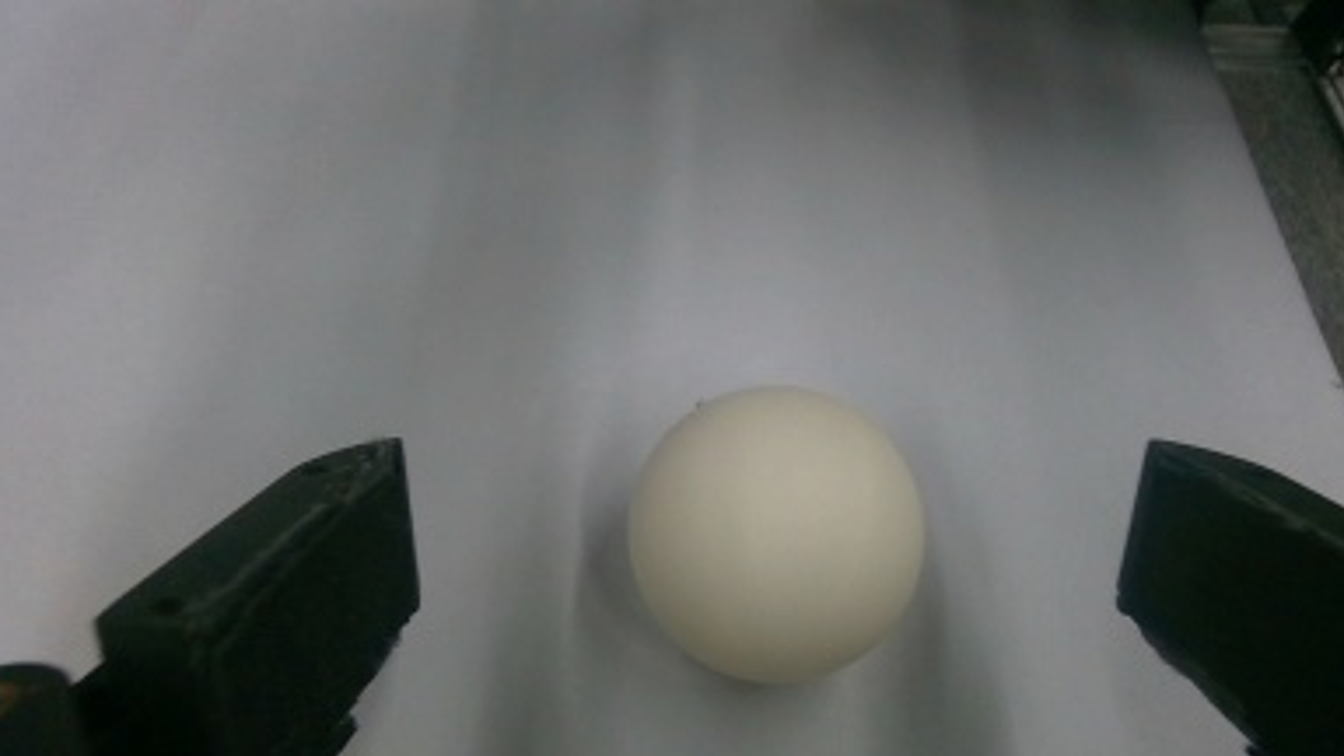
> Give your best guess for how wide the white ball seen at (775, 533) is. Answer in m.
The white ball seen at (775, 533): about 0.04 metres.
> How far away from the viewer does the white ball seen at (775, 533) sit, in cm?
Around 9 centimetres.
